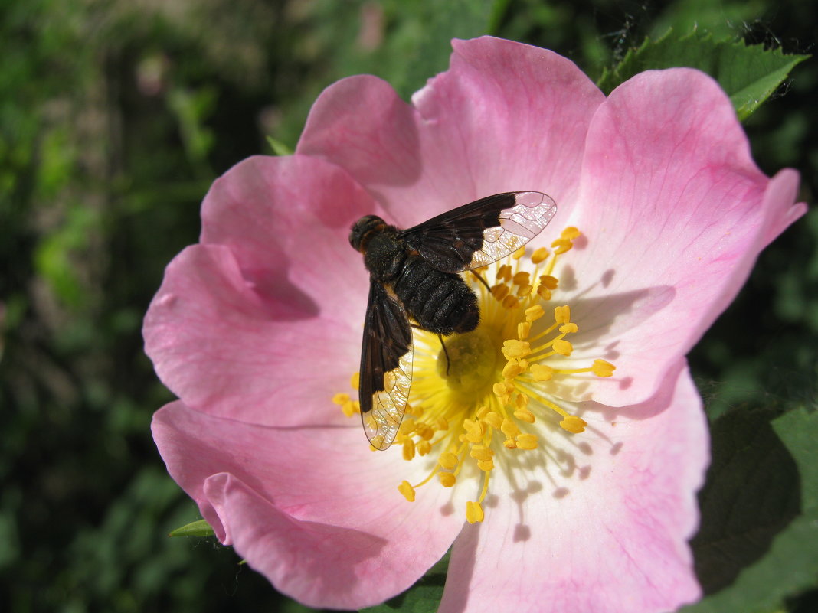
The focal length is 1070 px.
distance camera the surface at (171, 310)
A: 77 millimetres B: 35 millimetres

A

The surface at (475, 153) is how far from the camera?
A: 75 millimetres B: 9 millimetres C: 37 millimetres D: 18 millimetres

A

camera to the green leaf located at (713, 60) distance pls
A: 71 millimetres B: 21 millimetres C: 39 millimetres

A

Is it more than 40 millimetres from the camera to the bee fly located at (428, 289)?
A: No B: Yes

B

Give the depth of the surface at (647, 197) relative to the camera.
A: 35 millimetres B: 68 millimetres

B

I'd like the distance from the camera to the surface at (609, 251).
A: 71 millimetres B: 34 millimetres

A

